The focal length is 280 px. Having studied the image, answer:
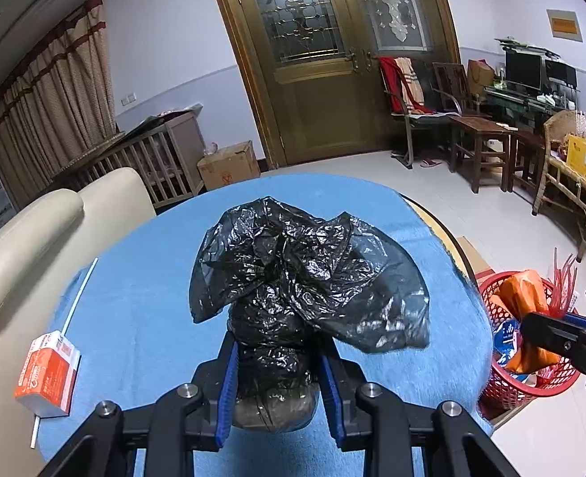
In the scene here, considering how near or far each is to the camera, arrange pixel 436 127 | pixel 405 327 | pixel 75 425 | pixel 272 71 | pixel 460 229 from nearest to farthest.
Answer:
pixel 405 327
pixel 75 425
pixel 460 229
pixel 436 127
pixel 272 71

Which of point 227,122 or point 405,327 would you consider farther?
point 227,122

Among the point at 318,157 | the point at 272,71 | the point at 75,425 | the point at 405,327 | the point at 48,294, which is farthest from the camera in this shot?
the point at 318,157

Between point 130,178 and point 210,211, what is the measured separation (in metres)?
0.485

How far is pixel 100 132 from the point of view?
2277mm

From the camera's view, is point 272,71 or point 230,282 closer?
point 230,282

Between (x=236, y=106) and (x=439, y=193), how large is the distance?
1.930m

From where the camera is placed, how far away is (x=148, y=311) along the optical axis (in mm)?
417

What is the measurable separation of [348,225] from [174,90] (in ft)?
9.126

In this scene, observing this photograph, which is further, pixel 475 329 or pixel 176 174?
pixel 176 174

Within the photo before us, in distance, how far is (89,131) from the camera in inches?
87.34

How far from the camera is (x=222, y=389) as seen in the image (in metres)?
0.072

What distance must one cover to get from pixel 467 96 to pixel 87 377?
326.9cm

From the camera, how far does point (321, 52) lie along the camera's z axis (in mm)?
2133

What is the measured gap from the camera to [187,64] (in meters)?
2.067

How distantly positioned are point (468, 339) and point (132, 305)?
0.545m

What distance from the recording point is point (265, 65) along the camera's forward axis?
219.5 centimetres

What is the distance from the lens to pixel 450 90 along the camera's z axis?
6.914ft

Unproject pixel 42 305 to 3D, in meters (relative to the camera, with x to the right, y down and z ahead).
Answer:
(-0.615, 0.144, 0.444)

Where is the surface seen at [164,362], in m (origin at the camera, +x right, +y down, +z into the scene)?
(-0.178, 0.170, 0.321)

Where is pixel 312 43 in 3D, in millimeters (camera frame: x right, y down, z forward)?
(219, -1836, 2087)

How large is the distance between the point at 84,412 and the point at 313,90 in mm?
2728

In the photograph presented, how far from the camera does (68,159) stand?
2.321 meters
